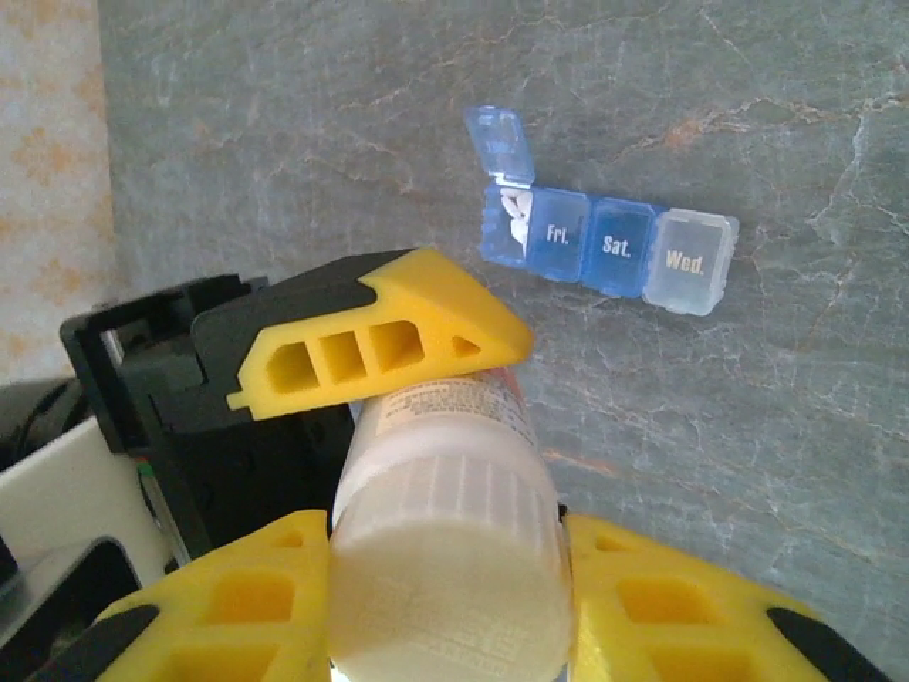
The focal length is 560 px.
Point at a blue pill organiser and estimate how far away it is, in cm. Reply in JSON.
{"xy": [629, 249], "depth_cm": 23.2}
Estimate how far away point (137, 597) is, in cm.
6.5
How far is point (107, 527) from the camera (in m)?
0.129
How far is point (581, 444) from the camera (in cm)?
29.7
